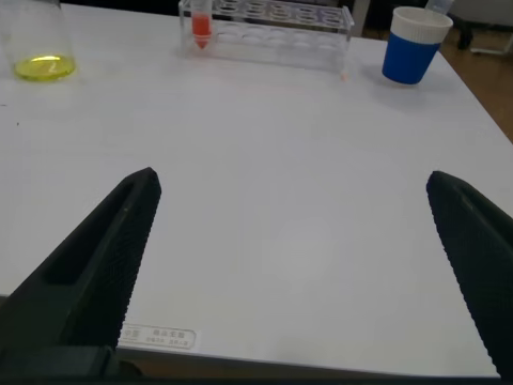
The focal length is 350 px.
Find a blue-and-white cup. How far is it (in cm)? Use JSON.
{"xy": [421, 26], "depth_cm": 43.8}
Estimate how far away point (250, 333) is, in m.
0.22
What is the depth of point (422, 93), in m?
0.50
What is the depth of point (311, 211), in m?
0.31
